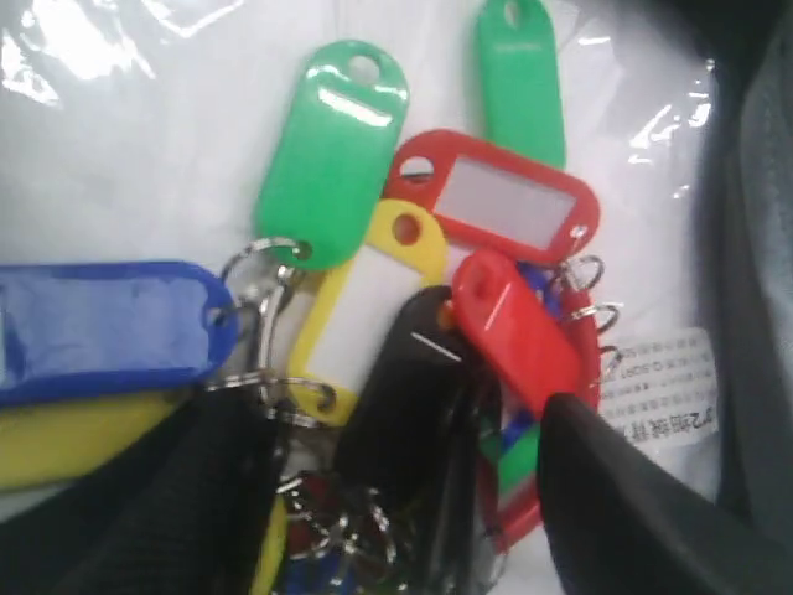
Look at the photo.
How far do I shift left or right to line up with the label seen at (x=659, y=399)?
I'd say 65 millimetres right.
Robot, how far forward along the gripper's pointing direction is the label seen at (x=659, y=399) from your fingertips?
Around 26 millimetres forward.
